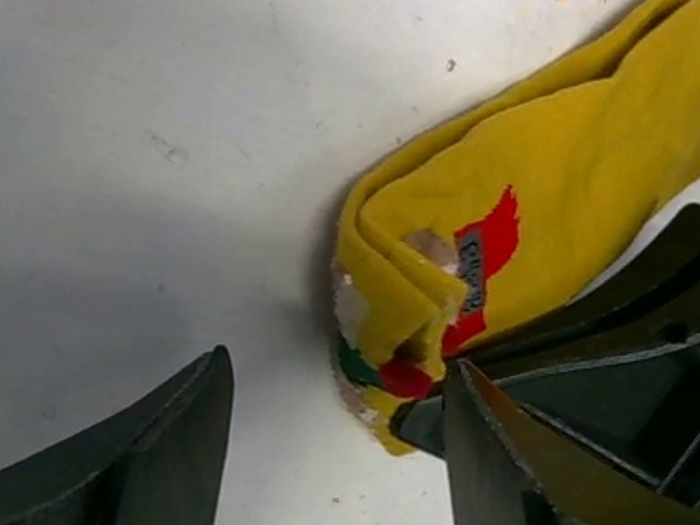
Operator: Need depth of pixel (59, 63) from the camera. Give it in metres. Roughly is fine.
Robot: Roughly 0.12 metres
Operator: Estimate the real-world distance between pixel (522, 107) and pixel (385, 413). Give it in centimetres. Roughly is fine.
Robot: Roughly 9 centimetres
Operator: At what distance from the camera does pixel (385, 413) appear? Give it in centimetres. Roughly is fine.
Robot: Roughly 19 centimetres
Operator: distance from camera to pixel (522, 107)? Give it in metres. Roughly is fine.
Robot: Roughly 0.19 metres
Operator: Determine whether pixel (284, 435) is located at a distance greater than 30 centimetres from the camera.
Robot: No
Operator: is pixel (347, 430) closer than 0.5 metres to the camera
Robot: Yes
